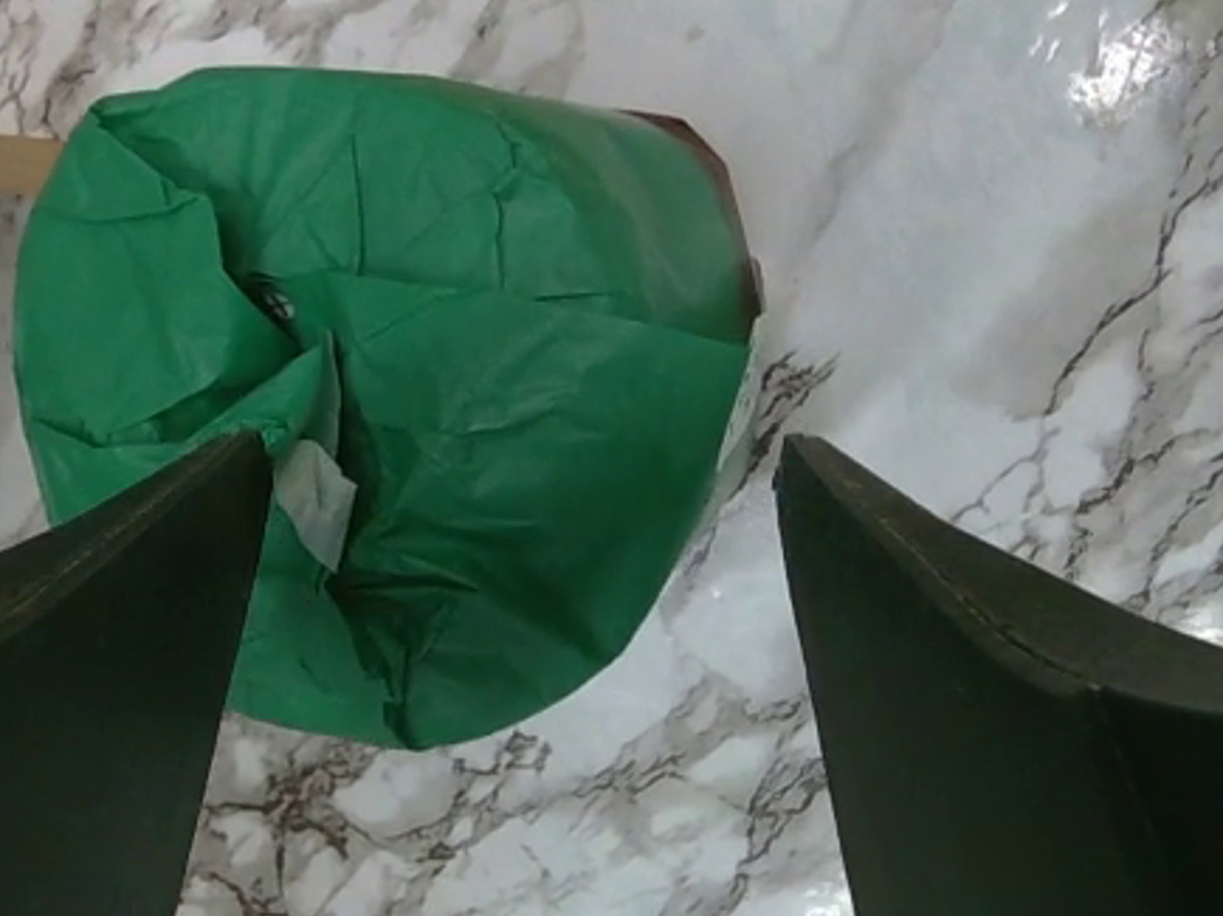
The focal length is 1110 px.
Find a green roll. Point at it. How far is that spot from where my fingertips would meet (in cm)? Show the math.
Where the fingertips would meet: pixel (518, 460), depth: about 14.9 cm
Green roll: pixel (474, 305), depth: about 15.3 cm
Forward = object depth - fingertip depth = 15.3 - 14.9 = 0.4 cm
Right of the fingertips: about -0.6 cm
Down from the fingertips: about -2.1 cm
Total distance = sqrt(forward^2 + right^2 + down^2) = sqrt(0.4^2 + (-0.6)^2 + (-2.1)^2) = 2.2 cm
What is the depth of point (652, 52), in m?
0.258
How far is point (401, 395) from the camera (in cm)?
15.4
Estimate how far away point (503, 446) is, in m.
0.147
